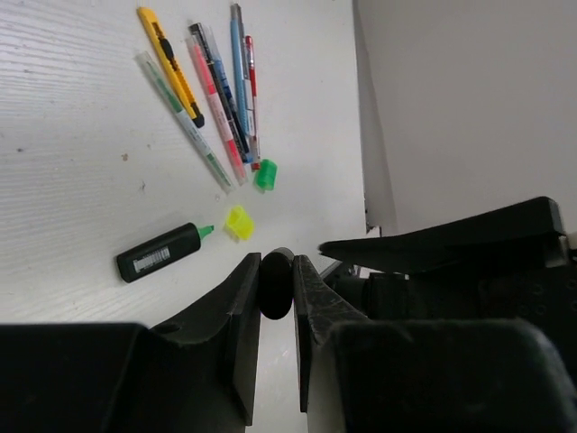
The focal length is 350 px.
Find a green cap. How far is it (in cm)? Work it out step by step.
Location: (265, 178)
Opposite edges: (263, 189), (268, 160)
Span in pixels = sqrt((268 - 263)^2 + (189 - 160)^2) = 29 px
True span: about 3.6 cm
Depth = focal length * true span / span in pixels = 350 * 3.6 / 29 = 43.4 cm
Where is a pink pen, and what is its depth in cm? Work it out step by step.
Location: (195, 51)
Opposite edges: (190, 37), (244, 182)
Span in pixels = sqrt((244 - 190)^2 + (182 - 37)^2) = 155 px
True span: about 15.1 cm
Depth = focal length * true span / span in pixels = 350 * 15.1 / 155 = 34.1 cm
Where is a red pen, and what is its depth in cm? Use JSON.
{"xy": [255, 143], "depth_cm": 41.0}
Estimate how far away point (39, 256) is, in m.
0.22
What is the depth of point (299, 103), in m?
0.52
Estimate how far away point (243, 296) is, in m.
0.10
